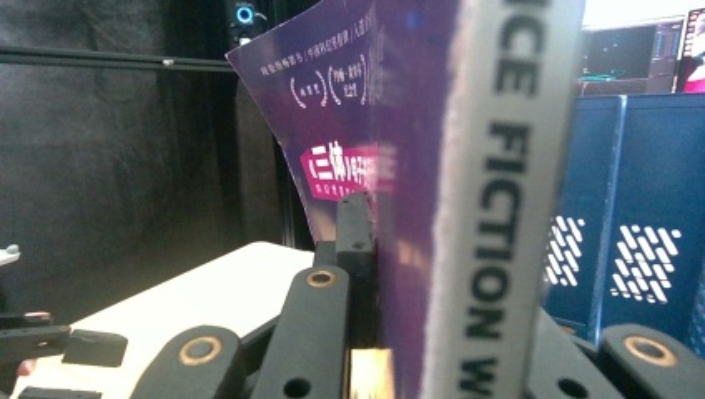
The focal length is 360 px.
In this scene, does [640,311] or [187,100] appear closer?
[640,311]

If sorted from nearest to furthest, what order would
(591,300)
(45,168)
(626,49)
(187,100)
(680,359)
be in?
(680,359)
(591,300)
(45,168)
(187,100)
(626,49)

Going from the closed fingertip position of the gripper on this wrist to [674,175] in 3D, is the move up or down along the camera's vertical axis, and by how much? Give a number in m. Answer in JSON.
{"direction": "up", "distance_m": 0.030}

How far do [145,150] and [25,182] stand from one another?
339 millimetres

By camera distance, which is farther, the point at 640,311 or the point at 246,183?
the point at 246,183

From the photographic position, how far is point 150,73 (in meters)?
1.235

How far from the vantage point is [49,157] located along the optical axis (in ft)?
3.430

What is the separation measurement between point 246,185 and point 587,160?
4.799 ft

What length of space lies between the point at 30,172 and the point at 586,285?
1339 millimetres

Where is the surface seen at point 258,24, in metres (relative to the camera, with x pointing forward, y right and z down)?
(1.492, -0.387, -0.726)

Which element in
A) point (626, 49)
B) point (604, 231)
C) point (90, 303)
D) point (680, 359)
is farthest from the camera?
point (626, 49)

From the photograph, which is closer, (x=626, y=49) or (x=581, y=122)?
(x=581, y=122)

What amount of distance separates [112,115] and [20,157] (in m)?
0.267

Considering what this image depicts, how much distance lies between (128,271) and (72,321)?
21.0 centimetres

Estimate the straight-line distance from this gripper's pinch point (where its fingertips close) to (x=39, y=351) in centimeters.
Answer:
29.2

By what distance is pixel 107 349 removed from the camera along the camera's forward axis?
0.917ft

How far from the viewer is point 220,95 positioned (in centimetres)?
148.0

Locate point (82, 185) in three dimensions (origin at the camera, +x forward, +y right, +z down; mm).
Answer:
(1117, -840, -42)

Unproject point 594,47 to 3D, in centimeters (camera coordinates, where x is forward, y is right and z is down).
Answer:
(163.3, 110.5, -69.1)

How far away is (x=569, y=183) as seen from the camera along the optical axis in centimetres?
40.6

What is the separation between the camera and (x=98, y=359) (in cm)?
27.9

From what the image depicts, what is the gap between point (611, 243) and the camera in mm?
396

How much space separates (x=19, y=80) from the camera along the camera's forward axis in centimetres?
98.3

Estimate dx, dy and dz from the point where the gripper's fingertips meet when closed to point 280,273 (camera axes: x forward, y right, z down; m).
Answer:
(0.515, -0.133, 0.123)

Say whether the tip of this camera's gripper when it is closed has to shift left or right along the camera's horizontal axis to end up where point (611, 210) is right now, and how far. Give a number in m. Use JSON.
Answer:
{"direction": "right", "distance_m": 0.255}

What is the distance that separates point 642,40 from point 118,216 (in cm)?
220.5

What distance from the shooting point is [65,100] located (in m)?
1.061
